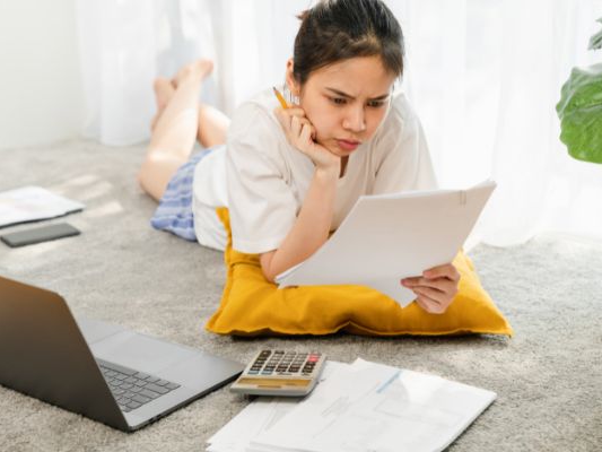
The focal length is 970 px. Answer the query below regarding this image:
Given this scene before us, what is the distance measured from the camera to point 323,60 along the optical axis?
1531 mm

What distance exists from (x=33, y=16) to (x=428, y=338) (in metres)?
2.05

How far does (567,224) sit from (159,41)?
159 cm

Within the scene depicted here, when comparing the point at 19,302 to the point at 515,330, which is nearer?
the point at 19,302

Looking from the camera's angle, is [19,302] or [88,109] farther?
[88,109]

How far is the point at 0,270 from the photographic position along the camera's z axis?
209cm

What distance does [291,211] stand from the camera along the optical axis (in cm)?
169

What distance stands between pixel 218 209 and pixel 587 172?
847 millimetres

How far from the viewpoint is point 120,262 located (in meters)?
2.13

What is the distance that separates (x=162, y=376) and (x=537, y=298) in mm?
776

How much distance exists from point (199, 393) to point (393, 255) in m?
0.37

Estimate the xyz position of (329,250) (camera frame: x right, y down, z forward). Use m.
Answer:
(0.04, 0.04, 1.44)

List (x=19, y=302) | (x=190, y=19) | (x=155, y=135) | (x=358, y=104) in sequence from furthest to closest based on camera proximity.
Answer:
(x=190, y=19) > (x=155, y=135) > (x=358, y=104) > (x=19, y=302)

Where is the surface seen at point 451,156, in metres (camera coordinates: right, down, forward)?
(0.36, -0.17, 2.35)

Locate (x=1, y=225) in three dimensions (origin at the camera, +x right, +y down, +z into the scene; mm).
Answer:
(-722, -1, 2352)

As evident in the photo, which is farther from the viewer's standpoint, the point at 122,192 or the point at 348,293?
the point at 122,192

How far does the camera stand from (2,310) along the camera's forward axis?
4.38 ft

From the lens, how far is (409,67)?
2364 millimetres

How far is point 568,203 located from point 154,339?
107 centimetres

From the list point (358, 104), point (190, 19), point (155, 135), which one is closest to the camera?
point (358, 104)

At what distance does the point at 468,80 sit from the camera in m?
2.33

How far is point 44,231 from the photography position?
2303 mm
